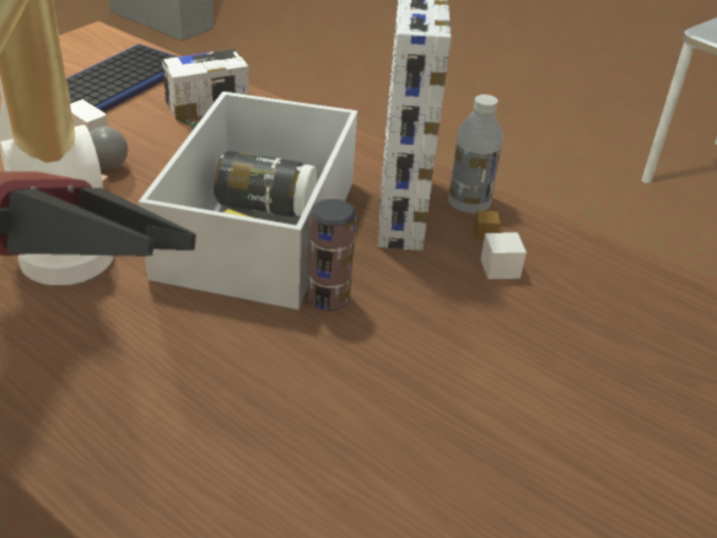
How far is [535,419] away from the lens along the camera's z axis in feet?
3.072

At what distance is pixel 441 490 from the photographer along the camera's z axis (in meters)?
0.853

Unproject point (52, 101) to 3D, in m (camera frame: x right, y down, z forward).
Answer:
(-0.345, -0.189, 0.941)

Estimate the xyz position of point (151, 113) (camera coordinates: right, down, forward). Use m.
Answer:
(-0.348, -0.262, 1.422)

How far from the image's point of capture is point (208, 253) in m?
1.029

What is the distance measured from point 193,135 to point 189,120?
291 millimetres

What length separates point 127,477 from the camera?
836 millimetres

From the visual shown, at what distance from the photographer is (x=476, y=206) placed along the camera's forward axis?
1.235 m

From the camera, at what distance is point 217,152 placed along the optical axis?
4.083 feet

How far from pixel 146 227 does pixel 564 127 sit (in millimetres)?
2484

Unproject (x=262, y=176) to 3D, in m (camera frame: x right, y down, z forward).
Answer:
(-0.130, -0.125, 1.154)

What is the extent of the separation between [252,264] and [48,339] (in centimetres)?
25.5

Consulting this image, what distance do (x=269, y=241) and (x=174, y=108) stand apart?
50.4 cm

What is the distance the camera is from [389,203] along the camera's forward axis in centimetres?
111.8

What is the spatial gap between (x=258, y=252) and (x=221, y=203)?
203 millimetres

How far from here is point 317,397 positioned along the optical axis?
939 millimetres

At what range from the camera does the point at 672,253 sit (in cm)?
234.8
